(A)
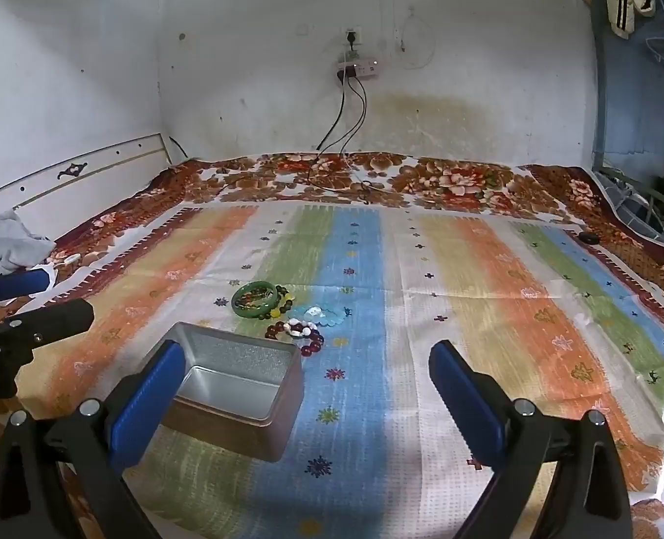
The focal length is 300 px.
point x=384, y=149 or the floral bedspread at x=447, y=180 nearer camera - the floral bedspread at x=447, y=180
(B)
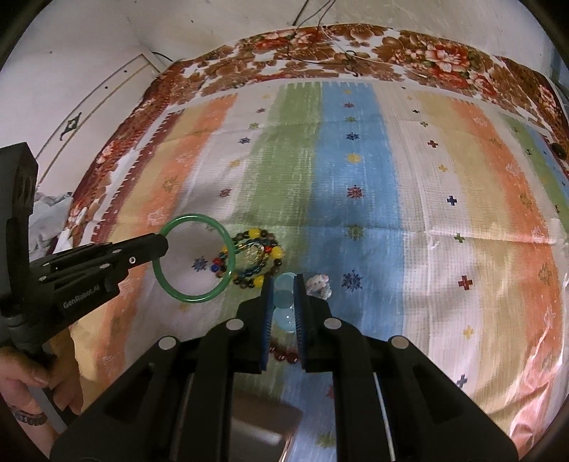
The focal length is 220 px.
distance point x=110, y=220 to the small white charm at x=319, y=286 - 45 centimetres
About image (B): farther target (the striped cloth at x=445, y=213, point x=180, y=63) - point x=180, y=63
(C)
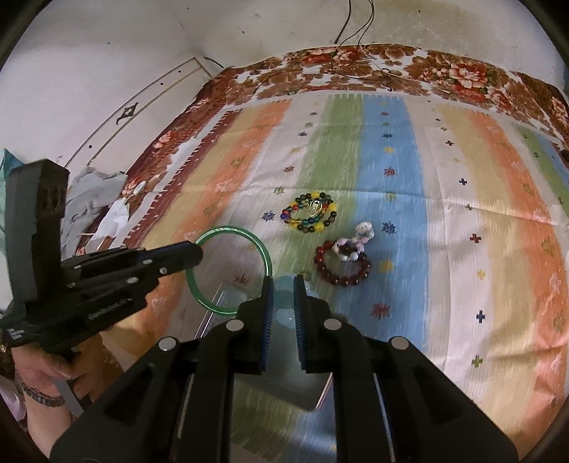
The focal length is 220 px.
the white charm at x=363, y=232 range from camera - 29 centimetres
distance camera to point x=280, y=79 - 74 centimetres
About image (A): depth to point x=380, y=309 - 43 centimetres
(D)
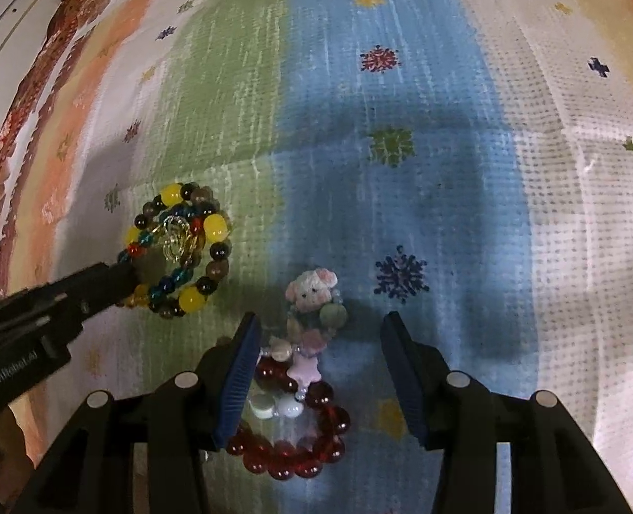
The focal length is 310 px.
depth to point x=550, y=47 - 11 centimetres
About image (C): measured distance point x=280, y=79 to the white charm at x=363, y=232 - 78 centimetres
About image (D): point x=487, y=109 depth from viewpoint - 12 centimetres
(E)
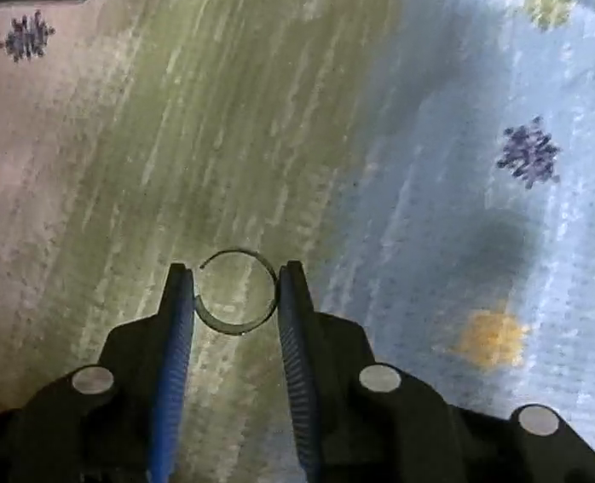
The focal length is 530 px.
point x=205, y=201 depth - 17 centimetres
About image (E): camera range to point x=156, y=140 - 17 centimetres
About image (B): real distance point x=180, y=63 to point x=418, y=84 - 103 centimetres
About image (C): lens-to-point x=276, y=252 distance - 31 centimetres
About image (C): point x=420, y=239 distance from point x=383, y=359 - 25 centimetres
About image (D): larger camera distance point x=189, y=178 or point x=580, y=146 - point x=189, y=178
